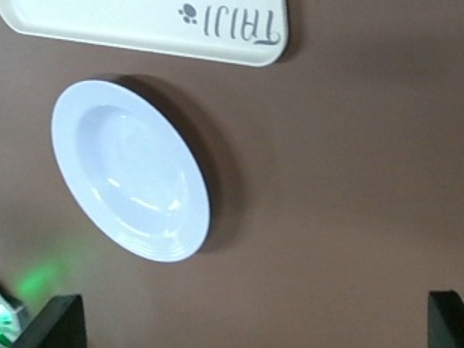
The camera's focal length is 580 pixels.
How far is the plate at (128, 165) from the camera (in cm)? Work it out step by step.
Actual size: about 21.9 cm
Opposite edges: (68, 87), (193, 254)
Apparent size = sqrt((193 - 68)^2 + (254 - 87)^2) = 209 px
Depth = focal length * actual size / apparent size = 580 * 21.9 / 209 = 60.8 cm
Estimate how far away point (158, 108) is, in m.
0.602
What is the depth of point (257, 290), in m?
0.635
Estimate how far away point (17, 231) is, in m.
0.877
